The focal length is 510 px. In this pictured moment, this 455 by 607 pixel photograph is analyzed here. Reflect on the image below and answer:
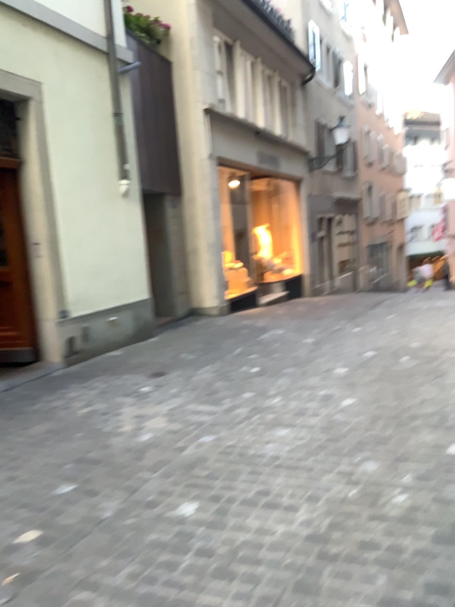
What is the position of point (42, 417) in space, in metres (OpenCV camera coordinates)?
(-1.43, 0.94, 3.94)

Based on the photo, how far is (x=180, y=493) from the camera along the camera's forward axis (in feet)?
8.85

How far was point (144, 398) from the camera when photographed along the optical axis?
4379 mm

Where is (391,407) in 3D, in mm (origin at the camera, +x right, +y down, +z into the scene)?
(1223, 824, 3773)

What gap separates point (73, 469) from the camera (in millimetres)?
3041

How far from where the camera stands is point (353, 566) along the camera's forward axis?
1.99 metres

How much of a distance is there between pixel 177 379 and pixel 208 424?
4.31 ft

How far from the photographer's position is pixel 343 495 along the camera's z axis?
99.5 inches

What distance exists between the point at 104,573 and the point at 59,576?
19cm

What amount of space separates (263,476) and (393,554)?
35.4 inches

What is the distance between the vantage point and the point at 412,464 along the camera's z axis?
9.22ft

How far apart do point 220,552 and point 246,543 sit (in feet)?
0.40

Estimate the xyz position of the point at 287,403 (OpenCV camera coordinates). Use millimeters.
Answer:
(486, 855, 4090)

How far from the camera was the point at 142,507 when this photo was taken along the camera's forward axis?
258 centimetres

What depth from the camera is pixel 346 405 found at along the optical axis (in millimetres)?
3914

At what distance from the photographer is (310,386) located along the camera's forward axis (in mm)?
4516
